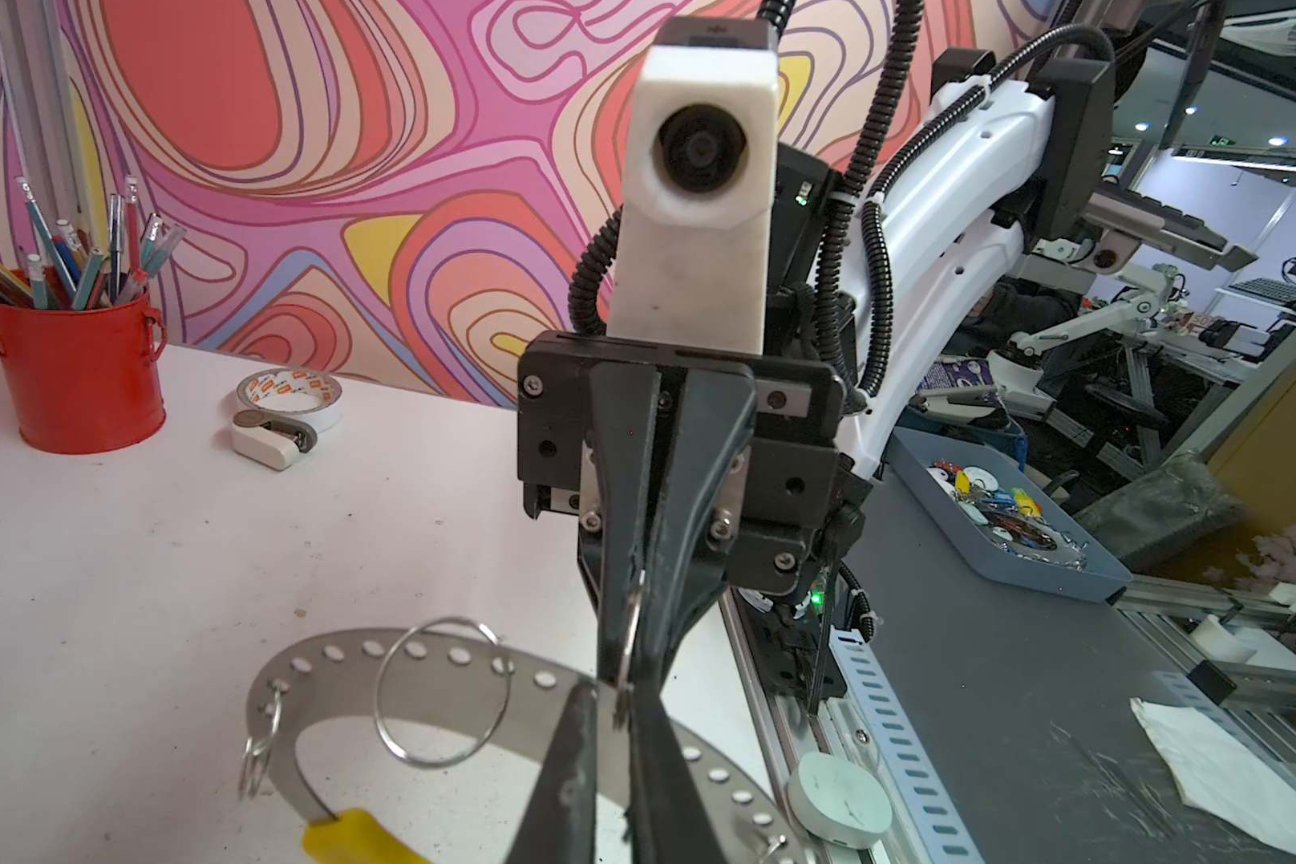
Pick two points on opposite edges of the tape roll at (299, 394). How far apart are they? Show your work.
Physical size ≈ 9.9 cm
Edge pixels: (247, 378), (339, 409)
Apparent size = √((339 − 247)² + (409 − 378)²) = 97 px
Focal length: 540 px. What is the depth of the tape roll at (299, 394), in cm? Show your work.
Depth = focal length × physical size / apparent size = 540 × 9.9 / 97 = 55.1 cm
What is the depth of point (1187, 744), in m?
0.454
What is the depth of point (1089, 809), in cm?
38.9
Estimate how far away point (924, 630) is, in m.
0.510
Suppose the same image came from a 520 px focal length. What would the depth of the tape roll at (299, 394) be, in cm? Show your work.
Depth = focal length × physical size / apparent size = 520 × 9.9 / 97 = 53.1 cm
